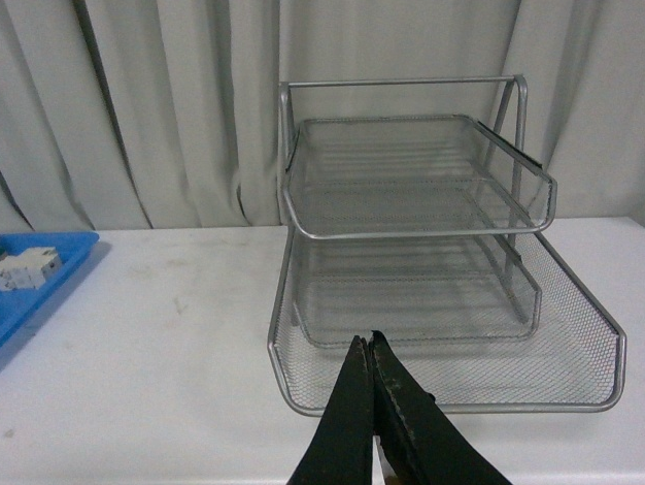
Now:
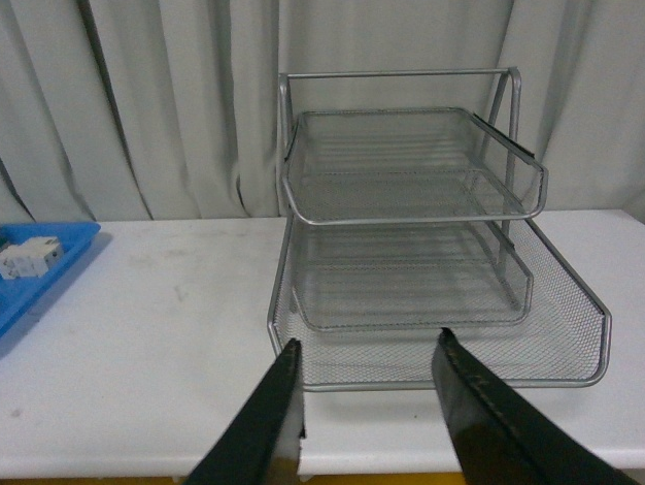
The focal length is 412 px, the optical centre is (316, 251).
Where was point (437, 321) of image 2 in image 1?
[442, 337]
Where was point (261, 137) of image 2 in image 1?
[262, 146]
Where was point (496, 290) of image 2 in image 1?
[502, 302]
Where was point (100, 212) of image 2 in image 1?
[99, 221]
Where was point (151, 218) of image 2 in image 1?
[151, 227]
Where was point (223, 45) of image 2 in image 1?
[223, 53]
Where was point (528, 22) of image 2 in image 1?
[533, 28]
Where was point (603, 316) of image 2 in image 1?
[617, 336]
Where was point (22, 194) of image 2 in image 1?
[20, 203]
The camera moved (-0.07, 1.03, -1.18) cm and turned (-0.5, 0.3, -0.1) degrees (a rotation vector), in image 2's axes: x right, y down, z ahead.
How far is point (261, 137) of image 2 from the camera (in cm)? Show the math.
In image 1: (262, 146)
Lens distortion: small
Without the rotation = (262, 146) rotated by (0.5, -0.3, 0.1) degrees = (260, 142)
Disparity in y = 142 - 137 = 5 px, too small to triangulate
Depth ≈ 64.8 cm
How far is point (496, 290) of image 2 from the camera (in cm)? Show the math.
In image 1: (502, 302)
Lens distortion: small
Without the rotation = (502, 302) rotated by (0.5, -0.3, 0.1) degrees = (499, 299)
Disparity in y = 299 - 290 = 9 px, too small to triangulate
Depth ≈ 56.1 cm
